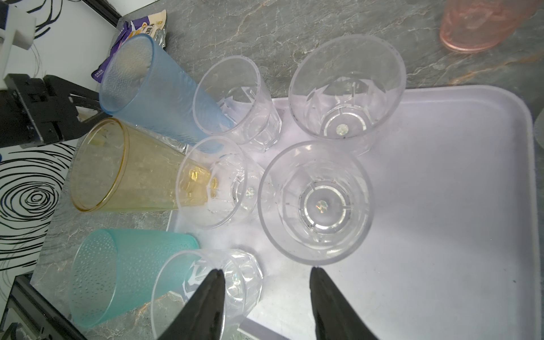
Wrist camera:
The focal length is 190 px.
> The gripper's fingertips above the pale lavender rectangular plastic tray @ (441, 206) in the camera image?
No.
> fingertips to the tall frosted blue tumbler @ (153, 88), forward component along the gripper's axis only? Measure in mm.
125 millimeters.
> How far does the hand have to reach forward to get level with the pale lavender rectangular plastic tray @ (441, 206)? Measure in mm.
82 millimeters.
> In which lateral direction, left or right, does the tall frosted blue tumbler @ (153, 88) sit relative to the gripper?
Left.
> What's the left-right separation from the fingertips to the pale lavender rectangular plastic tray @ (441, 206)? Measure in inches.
Right by 6.3 inches.
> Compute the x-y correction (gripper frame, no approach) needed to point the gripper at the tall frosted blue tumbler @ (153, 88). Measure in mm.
Left by 106 millimeters, up by 71 millimeters.
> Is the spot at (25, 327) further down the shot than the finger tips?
Yes.
